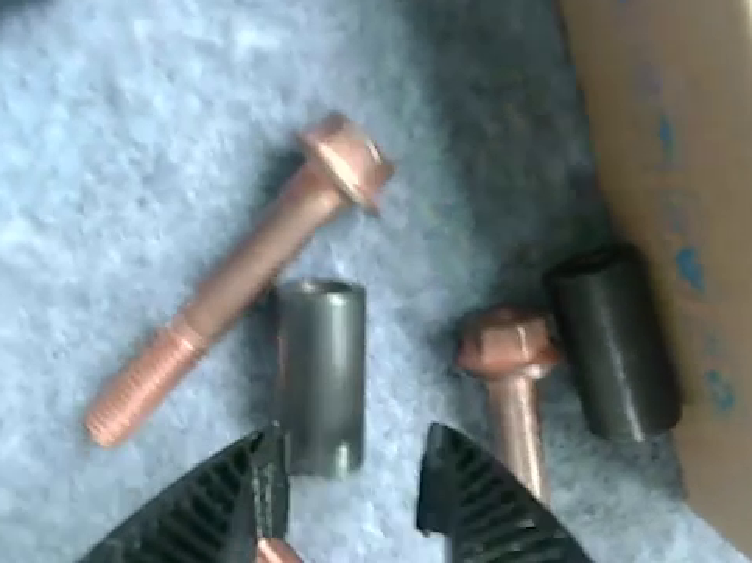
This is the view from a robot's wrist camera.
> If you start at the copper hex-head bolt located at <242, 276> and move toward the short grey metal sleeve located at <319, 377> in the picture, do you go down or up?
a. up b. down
b. down
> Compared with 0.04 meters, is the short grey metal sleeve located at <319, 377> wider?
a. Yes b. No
b. No
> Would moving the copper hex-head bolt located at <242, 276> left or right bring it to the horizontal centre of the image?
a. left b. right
b. right
